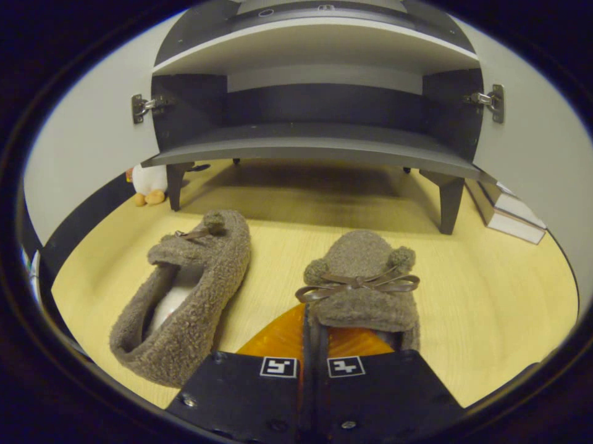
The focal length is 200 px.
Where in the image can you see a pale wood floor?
(490,290)

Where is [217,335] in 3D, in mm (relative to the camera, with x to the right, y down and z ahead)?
(-78, 120, 148)

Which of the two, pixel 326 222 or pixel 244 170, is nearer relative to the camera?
pixel 326 222

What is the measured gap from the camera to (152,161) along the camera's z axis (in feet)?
0.78

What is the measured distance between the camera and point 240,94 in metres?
0.39

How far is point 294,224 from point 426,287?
7.61 inches

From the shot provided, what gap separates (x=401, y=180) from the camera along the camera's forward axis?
1.225 ft

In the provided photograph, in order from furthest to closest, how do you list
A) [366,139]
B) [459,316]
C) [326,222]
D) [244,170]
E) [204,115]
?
[244,170]
[204,115]
[326,222]
[366,139]
[459,316]

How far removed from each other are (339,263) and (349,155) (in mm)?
125

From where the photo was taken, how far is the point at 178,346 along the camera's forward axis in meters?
0.09

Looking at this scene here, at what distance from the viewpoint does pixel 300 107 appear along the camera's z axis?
0.39 metres

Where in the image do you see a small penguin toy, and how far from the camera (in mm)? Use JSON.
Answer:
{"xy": [148, 183], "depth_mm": 350}

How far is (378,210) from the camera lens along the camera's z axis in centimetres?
28.9

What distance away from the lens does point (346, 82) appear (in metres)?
0.33

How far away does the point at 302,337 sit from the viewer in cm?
9.3

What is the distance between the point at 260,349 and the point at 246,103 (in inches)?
21.03

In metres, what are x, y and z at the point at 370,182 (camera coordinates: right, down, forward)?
(0.146, -0.091, 0.367)

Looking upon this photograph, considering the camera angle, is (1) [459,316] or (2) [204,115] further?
(2) [204,115]

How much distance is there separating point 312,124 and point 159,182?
1.173ft
